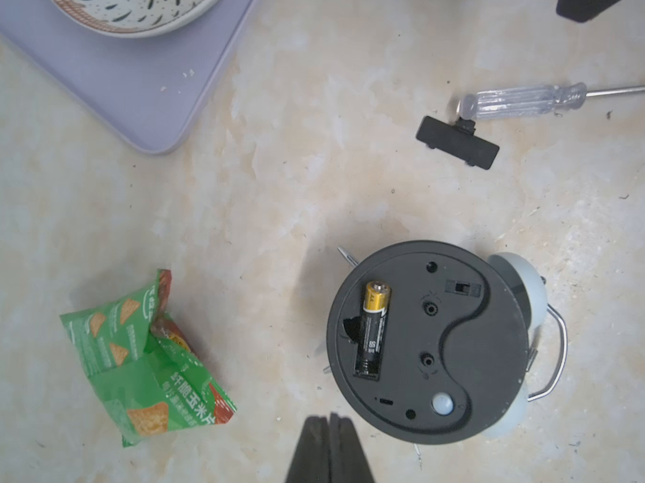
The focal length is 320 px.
<question>Which is nearer the right edge of the frame, the battery seen at 378,292 or the green packet seen at 158,390? Format: JSON</question>
<answer>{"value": "the battery"}</answer>
<question>Rotating the image by a half turn, which half holds the green packet seen at 158,390, left or right? Format: JSON</question>
<answer>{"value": "right"}</answer>
